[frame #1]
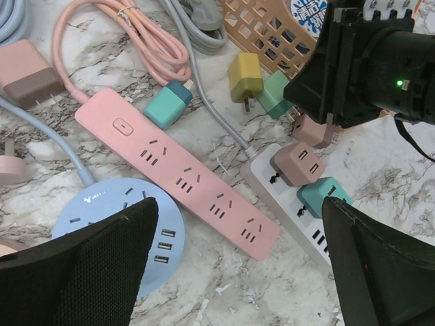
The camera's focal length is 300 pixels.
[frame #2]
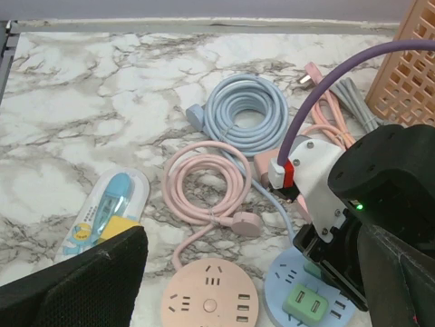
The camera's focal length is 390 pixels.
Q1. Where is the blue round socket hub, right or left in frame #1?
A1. Left

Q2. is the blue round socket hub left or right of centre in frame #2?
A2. Right

